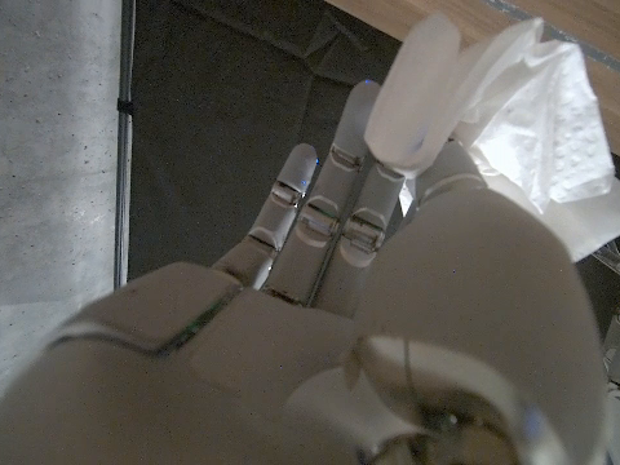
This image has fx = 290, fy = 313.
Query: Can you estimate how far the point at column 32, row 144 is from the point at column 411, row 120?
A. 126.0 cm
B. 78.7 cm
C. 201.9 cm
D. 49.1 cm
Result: B. 78.7 cm
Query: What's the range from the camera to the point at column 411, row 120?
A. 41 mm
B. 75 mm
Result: B. 75 mm
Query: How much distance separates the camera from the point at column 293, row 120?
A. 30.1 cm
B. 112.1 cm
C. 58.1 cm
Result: C. 58.1 cm
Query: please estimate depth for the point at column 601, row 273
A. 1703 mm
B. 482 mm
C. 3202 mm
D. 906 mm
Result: B. 482 mm
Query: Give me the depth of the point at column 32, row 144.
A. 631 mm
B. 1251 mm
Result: A. 631 mm
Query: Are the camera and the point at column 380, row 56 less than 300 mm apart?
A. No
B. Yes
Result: A. No
